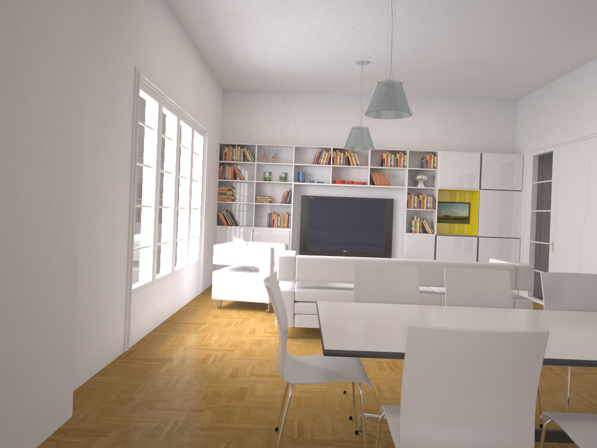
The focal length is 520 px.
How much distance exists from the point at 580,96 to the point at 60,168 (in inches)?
275

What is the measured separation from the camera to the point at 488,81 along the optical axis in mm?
8252

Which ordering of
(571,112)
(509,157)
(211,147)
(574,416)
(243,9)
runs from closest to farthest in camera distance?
(574,416), (243,9), (571,112), (211,147), (509,157)

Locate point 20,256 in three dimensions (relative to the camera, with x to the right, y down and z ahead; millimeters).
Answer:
(-1344, 212, 2500)

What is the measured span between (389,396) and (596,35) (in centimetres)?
499

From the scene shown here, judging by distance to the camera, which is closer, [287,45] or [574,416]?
[574,416]

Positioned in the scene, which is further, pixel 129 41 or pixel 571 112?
pixel 571 112

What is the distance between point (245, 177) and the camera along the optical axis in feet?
30.8

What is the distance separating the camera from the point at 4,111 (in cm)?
232

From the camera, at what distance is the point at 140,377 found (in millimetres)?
3907

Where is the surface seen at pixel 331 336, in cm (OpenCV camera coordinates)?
(15, 57, 239)

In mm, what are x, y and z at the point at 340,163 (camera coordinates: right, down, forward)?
(738, -877, 9156)

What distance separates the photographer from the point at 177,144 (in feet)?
20.4

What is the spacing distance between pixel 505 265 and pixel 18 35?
4.65m

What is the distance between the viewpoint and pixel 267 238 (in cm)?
910

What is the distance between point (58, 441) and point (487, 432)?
2259 mm

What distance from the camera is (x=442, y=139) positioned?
31.0 feet

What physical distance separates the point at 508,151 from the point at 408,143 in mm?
1823

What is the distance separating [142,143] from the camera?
5026 mm

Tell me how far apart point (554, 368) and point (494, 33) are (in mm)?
3816

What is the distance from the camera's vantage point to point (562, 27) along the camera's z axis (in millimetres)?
5832

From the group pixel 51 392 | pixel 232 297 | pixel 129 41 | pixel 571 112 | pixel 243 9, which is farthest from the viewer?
pixel 571 112
